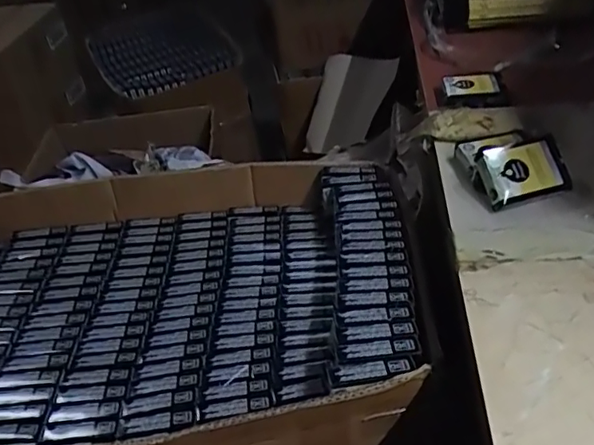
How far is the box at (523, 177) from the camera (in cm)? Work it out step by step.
Edge pixels: (482, 182), (561, 158)
Real size ≈ 7.6 cm
Apparent size = √((561 - 482)² + (182 - 158)²) = 83 px
Focal length ≈ 550 px
Distance = focal length × real size / apparent size = 550 × 7.6 / 83 = 50.4 cm
